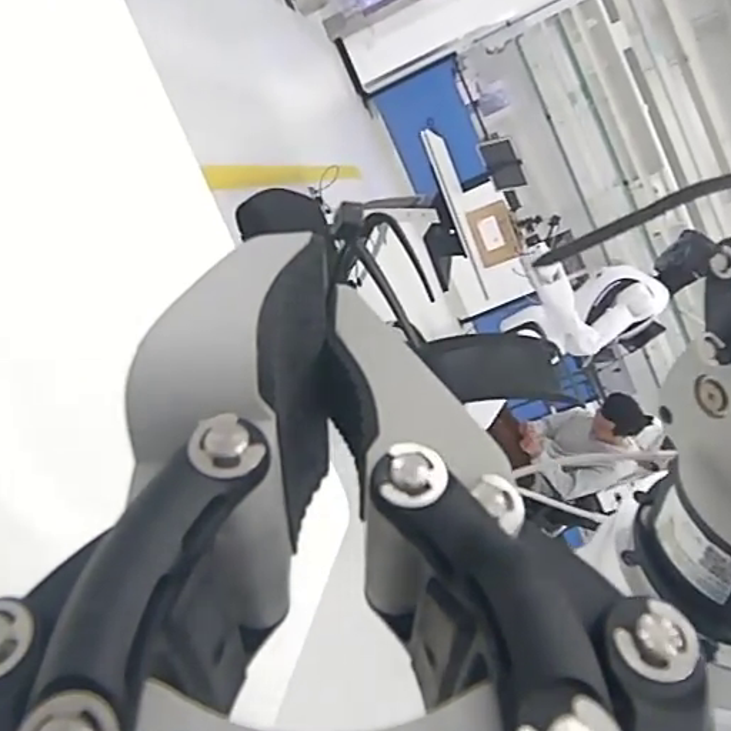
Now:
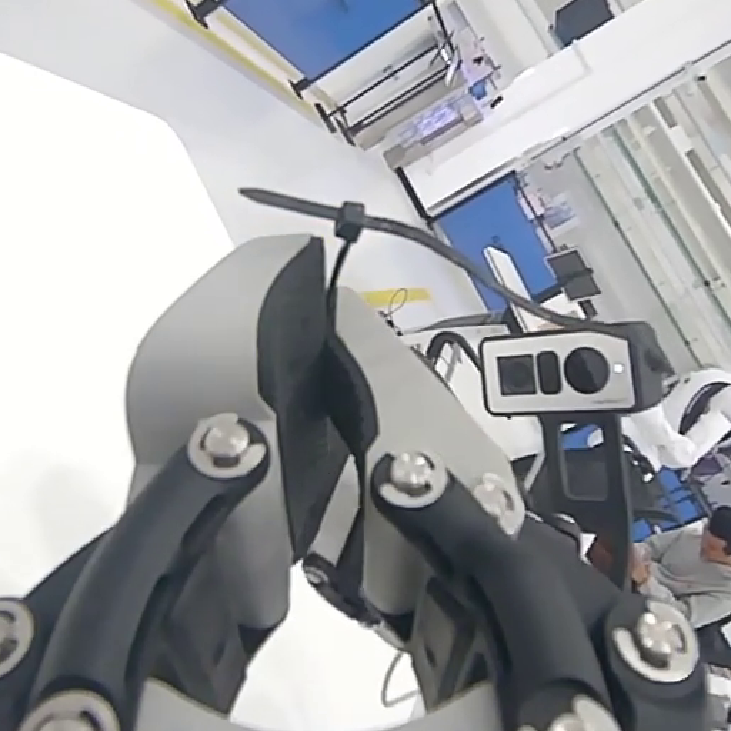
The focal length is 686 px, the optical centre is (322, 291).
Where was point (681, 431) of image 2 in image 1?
[588, 322]
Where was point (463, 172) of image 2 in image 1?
[403, 48]
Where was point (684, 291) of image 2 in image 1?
[603, 189]
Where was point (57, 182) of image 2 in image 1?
out of view
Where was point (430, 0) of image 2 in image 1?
out of view
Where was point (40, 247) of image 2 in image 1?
out of view
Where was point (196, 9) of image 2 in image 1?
out of view
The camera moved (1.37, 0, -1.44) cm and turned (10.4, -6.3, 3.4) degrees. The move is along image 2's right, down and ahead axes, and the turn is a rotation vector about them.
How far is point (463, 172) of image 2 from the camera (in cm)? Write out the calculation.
Match in image 1: (403, 48)
Lens distortion: small
With the camera's turn undone = (403, 48) rotated by (-10.4, 6.3, -3.4) degrees = (465, 172)
Disparity in x = 465 - 463 = 2 px, too small to triangulate
Depth by eye: about 478.8 cm
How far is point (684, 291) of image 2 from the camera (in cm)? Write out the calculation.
Match in image 1: (603, 189)
Lens distortion: small
With the camera's turn undone = (603, 189) rotated by (-10.4, 6.3, -3.4) degrees = (688, 293)
Disparity in x = 688 - 684 = 4 px, too small to triangulate
Depth by eye: about 535.6 cm
